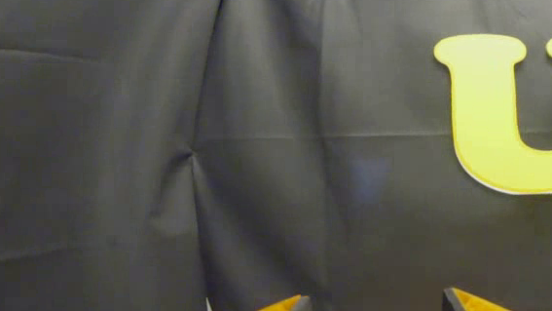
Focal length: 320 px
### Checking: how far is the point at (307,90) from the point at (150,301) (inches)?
24.0 inches.

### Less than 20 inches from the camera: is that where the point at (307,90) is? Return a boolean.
False

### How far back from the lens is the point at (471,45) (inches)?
17.0 inches.

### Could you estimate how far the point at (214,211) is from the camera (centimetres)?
67.5 centimetres.

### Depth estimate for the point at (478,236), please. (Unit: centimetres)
41.5 centimetres.

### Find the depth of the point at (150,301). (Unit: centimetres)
57.2 centimetres.

